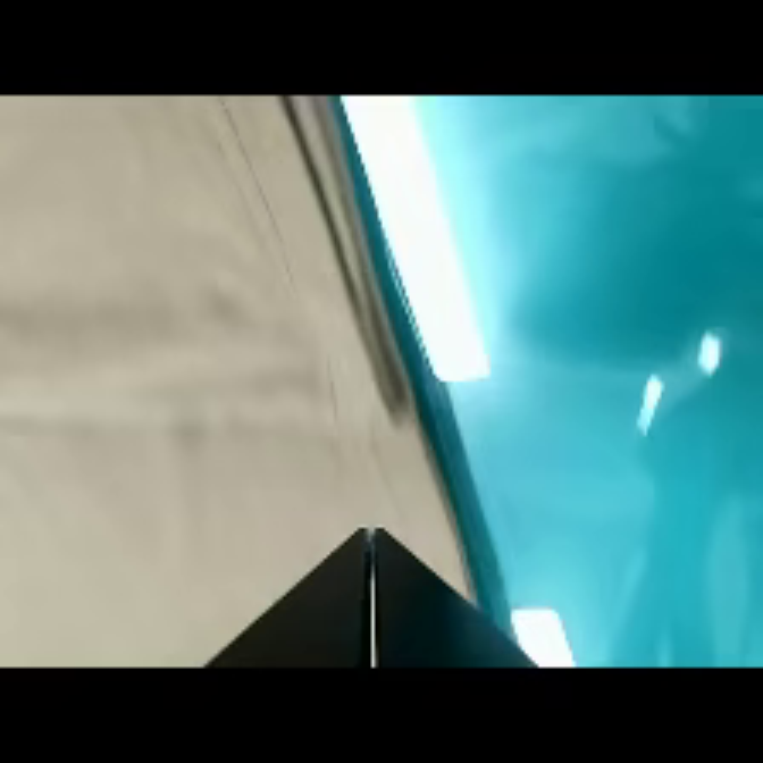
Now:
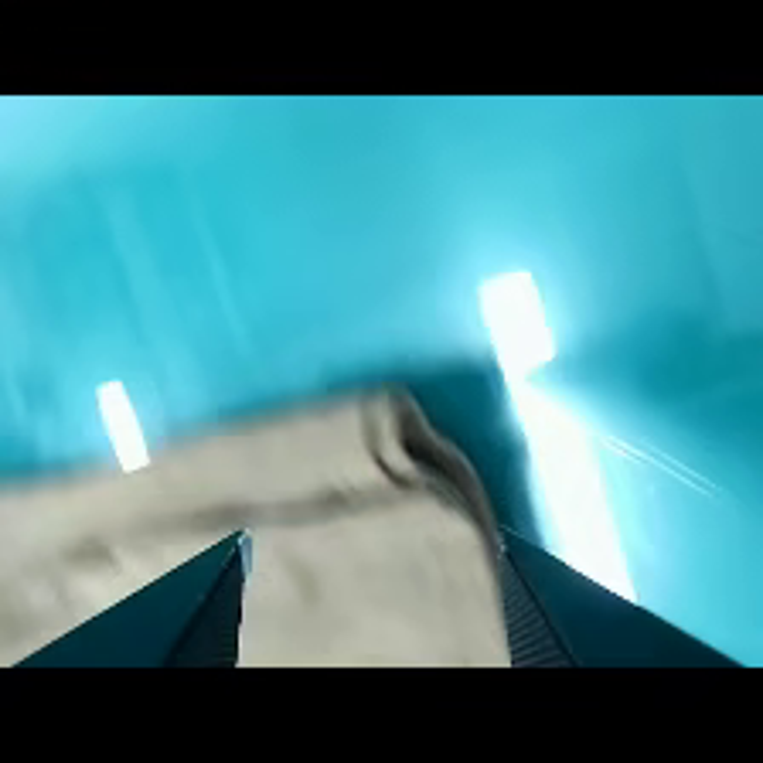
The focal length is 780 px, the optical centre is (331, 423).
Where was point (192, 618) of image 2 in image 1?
on the gripper
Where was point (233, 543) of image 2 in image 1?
on the gripper
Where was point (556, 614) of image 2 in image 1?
on the gripper
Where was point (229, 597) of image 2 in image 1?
on the gripper
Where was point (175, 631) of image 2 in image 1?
on the gripper
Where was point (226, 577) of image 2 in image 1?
on the gripper
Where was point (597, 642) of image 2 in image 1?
on the gripper
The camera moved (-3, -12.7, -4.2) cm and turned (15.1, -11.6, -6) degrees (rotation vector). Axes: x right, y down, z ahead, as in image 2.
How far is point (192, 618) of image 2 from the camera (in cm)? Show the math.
Match in image 1: it moves with the camera, so can't triangulate
Depth ≈ 12.7 cm
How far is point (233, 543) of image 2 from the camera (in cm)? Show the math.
Match in image 1: it moves with the camera, so can't triangulate
Depth ≈ 15.7 cm
